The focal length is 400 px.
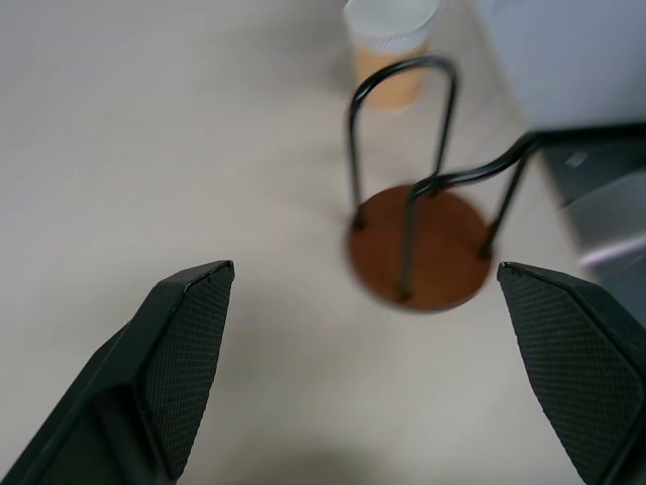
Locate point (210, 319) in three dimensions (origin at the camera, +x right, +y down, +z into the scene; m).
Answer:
(-0.025, 0.017, 0.087)

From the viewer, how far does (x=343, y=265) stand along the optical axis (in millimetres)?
291

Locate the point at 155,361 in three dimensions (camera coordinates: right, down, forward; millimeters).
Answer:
(-27, 19, 63)

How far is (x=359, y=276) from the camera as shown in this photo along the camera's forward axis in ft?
0.936

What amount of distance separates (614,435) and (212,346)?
77mm

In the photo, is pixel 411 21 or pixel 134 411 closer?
pixel 134 411

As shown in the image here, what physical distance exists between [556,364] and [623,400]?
0.055ft

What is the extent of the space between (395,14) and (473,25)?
144 mm

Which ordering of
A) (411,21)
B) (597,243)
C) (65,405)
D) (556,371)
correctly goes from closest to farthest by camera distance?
(65,405)
(556,371)
(411,21)
(597,243)

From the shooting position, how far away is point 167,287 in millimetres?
77

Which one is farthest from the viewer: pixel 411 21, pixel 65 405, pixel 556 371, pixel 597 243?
pixel 597 243

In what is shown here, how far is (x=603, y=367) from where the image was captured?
0.214 feet

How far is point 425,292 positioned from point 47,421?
0.241 m

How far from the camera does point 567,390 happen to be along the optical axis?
0.244ft

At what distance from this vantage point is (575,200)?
0.463 metres

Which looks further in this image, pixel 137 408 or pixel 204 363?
pixel 204 363

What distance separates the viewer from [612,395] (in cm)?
6.3

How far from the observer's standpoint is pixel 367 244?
29.3 centimetres

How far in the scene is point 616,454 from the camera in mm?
63

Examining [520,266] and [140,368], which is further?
[520,266]

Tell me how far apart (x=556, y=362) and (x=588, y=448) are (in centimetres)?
1.5

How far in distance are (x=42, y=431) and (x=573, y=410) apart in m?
0.088

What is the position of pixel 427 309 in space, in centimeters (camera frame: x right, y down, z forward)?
(6.9, 4.4, 26.3)
